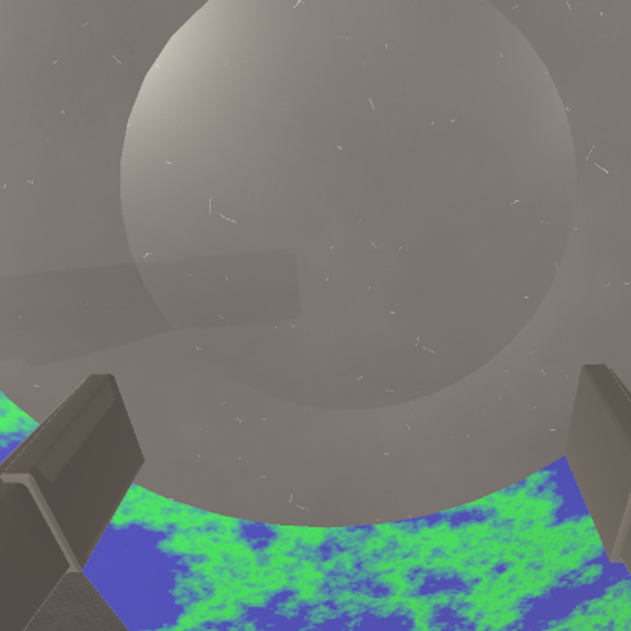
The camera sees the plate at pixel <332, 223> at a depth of 16.8 centimeters.
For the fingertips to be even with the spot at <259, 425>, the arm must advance 6.9 centimeters.
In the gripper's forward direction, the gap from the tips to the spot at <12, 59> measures 5.8 centimeters.
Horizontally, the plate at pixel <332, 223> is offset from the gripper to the left.
